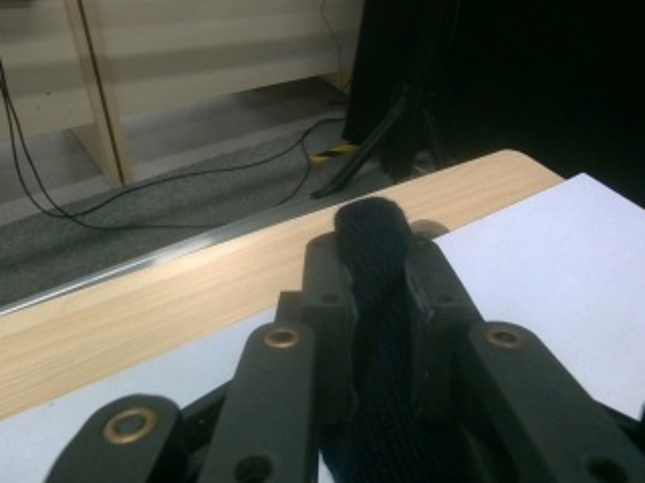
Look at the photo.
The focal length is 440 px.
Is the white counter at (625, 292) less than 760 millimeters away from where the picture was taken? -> Yes
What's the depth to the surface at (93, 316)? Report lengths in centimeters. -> 33.5 centimeters
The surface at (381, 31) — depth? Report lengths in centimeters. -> 131.9 centimeters
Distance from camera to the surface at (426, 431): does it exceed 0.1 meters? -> No
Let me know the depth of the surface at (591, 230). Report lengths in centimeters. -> 46.2 centimeters
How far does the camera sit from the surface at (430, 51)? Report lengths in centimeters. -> 133.1 centimeters
